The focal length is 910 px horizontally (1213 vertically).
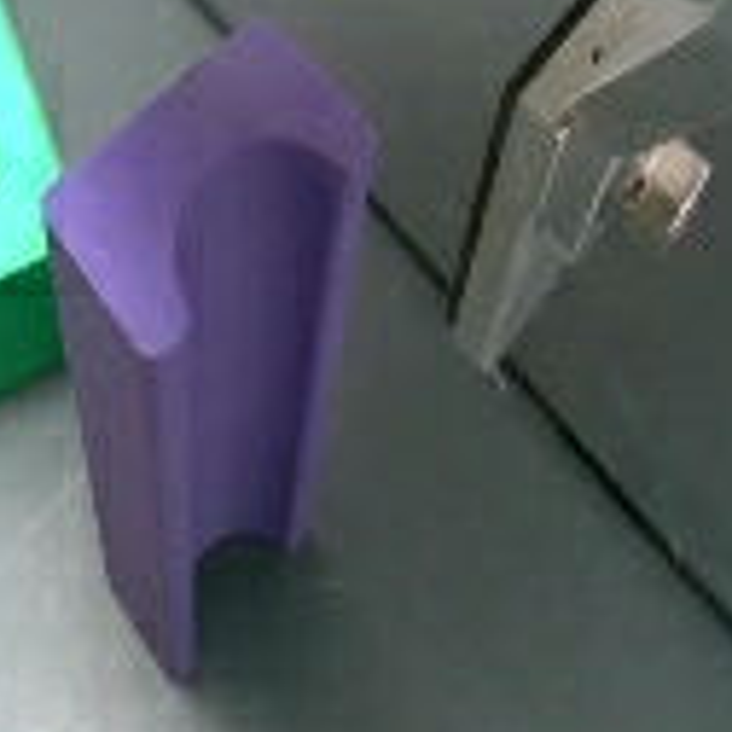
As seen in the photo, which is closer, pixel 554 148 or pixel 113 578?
pixel 554 148

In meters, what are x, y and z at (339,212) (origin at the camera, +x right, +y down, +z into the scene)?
(-0.005, -0.023, 0.183)

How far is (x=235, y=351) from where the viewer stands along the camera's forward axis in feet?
0.74

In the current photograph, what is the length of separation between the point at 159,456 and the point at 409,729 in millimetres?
139

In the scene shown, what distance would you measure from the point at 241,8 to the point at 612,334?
0.18 metres

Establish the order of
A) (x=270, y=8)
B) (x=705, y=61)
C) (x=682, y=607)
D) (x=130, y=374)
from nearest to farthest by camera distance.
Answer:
(x=705, y=61), (x=130, y=374), (x=682, y=607), (x=270, y=8)

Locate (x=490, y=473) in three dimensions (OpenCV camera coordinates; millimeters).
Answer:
(42, 27, 324)

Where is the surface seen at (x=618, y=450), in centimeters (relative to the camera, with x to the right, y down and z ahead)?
(8.3, 2.0, 32.0)

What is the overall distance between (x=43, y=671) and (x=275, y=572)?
3.00 inches

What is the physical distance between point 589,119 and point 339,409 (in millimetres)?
218

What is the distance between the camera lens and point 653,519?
31.7 cm

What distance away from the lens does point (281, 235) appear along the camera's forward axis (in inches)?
7.69

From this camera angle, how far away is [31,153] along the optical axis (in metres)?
0.28

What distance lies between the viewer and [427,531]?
1.024 feet

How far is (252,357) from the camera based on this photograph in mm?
230

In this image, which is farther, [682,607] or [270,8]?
[270,8]

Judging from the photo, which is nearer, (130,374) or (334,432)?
(130,374)

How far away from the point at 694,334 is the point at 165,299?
20.4 centimetres

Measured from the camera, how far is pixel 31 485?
29.5cm

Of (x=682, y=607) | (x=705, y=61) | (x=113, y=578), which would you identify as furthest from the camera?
(x=682, y=607)

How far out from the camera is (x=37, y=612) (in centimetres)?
28.0

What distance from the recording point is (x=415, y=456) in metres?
0.32

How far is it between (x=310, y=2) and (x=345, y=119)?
195mm
